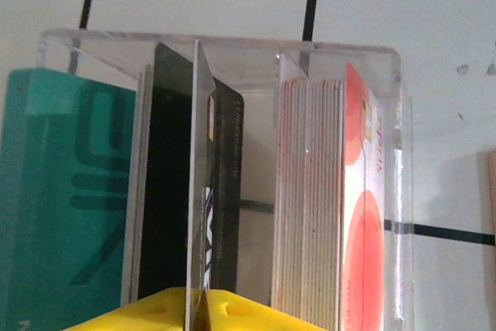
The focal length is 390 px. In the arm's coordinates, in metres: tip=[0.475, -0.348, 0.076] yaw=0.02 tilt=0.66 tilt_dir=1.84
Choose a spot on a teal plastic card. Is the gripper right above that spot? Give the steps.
Teal plastic card: at (57, 238)
Going straight down, the gripper lands at: (196, 309)
Error right in the image ~ -0.036 m
Error up in the image ~ 0.017 m
Image right, in the arm's axes = (cos(yaw), sin(yaw)) = (cos(0.02), sin(0.02)) = (1.000, 0.020)
Image up, in the arm's axes = (-sin(yaw), cos(yaw)) = (-0.020, 1.000)
Move = error right * image right + error up * image up = -0.036 * (1.000, 0.020) + 0.017 * (-0.020, 1.000) = (-0.036, 0.016) m
New position = tip + move = (0.475, -0.348) + (-0.036, 0.016) = (0.439, -0.332) m
Distance to move = sqrt((-0.036)**2 + 0.016**2) = 0.039 m
Lined up (within 0.02 m)? 0.039 >= 0.02, so no
